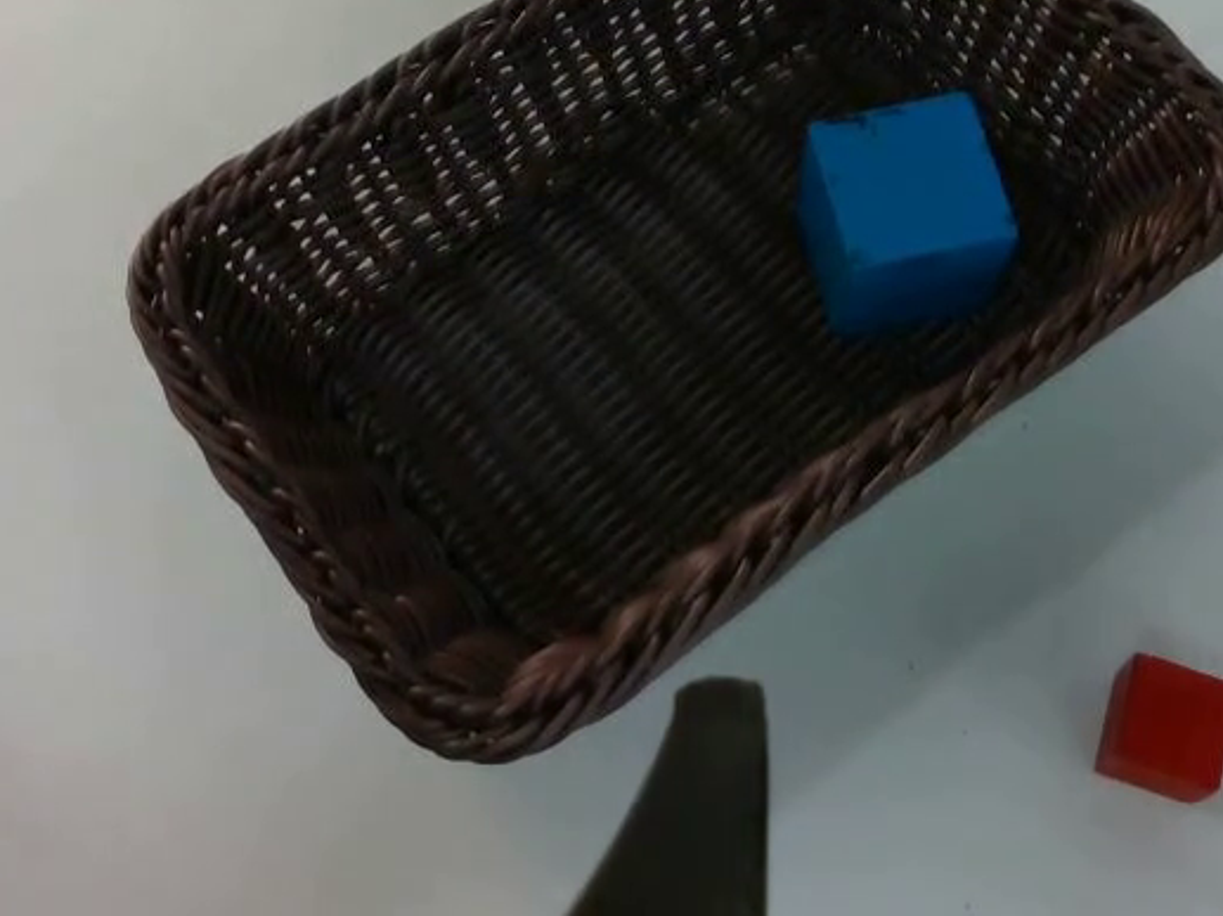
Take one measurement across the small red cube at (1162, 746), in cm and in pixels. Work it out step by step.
Actual size ≈ 3.5 cm
Endpoints: (1148, 790), (1188, 668)
Size in pixels = √((1188 − 1148)² + (790 − 668)²) = 128 px
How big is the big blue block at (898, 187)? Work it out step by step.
Actual size ≈ 6.6 cm
Endpoints: (881, 111), (930, 320)
Size in pixels = √((930 − 881)² + (320 − 111)²) = 215 px
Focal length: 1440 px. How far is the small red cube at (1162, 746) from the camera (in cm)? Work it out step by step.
Depth = focal length × actual size ÷ size in pixels = 1440 × 3.5 ÷ 128 = 39.4 cm
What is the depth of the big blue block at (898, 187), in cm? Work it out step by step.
Depth = focal length × actual size ÷ size in pixels = 1440 × 6.6 ÷ 215 = 44.2 cm
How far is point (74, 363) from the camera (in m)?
0.466
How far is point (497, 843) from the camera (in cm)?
40.3
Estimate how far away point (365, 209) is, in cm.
44.4
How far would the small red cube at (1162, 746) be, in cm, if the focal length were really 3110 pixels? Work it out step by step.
Depth = focal length × actual size ÷ size in pixels = 3110 × 3.5 ÷ 128 = 85.0 cm
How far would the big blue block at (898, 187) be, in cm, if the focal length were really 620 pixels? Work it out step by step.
Depth = focal length × actual size ÷ size in pixels = 620 × 6.6 ÷ 215 = 19.0 cm
